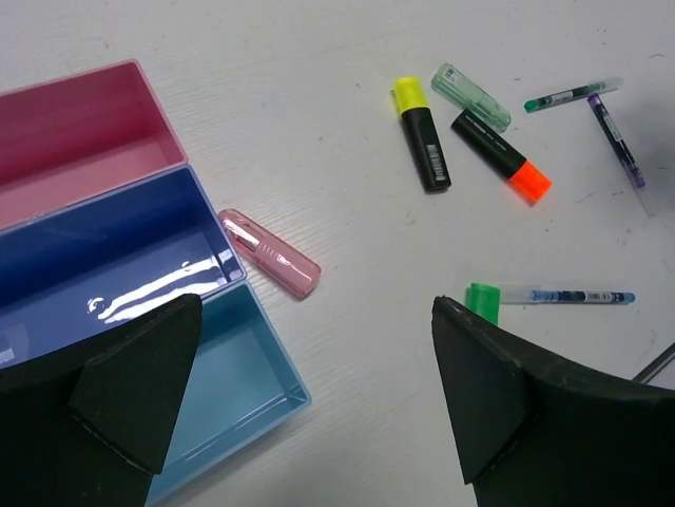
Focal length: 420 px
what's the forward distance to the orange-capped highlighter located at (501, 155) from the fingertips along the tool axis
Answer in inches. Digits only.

8.9

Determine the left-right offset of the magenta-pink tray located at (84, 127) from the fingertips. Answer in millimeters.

156 left

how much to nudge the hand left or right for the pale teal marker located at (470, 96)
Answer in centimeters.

13.6 right

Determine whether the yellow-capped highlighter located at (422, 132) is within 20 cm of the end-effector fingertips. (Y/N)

N

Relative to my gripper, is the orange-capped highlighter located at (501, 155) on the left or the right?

right

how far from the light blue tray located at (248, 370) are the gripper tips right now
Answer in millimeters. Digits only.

148

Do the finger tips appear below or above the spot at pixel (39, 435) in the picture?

above

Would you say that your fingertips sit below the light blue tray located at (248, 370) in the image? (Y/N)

N

